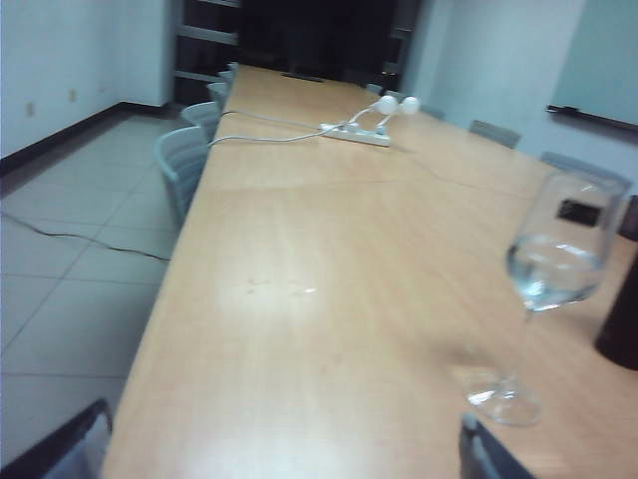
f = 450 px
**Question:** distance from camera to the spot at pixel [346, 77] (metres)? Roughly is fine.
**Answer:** 5.2 metres

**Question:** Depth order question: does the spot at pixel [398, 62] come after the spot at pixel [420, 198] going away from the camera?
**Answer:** yes

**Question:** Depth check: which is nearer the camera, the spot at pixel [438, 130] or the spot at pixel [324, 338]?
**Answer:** the spot at pixel [324, 338]

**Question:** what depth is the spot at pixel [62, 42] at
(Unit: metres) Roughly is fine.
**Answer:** 3.5 metres

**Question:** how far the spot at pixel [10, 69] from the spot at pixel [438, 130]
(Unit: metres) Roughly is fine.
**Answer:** 2.7 metres

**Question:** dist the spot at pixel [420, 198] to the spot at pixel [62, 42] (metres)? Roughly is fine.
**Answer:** 3.6 metres

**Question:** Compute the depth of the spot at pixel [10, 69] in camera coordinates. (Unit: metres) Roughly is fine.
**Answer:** 2.8 metres

